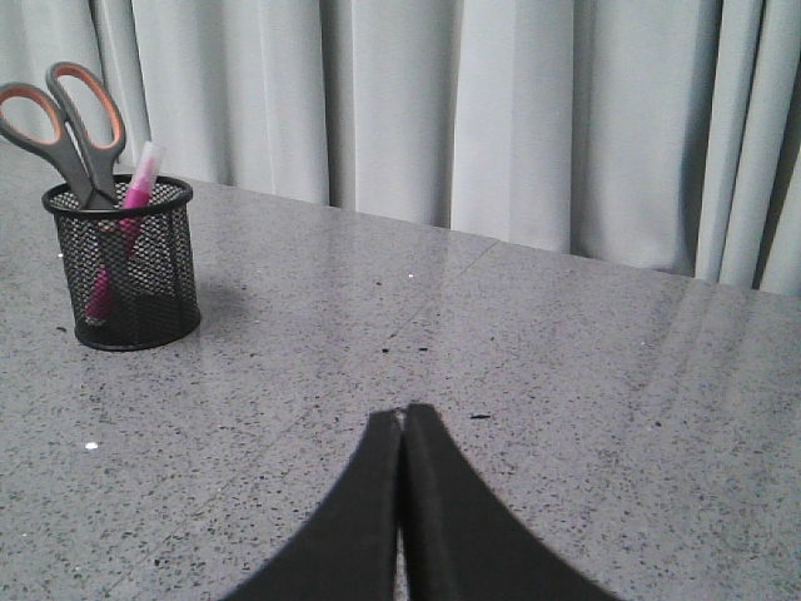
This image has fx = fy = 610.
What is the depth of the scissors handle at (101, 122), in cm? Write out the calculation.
Physical span ≈ 3.2 cm
Edge pixels: (75, 135), (119, 115)
Apparent span = √((119 - 75)² + (135 - 115)²) = 48 px
Distance from the camera = focal length · physical span / apparent span = 610 · 3.2 / 48 = 40.7 cm
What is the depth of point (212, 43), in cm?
74.4
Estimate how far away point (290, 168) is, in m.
0.73
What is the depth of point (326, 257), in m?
0.57
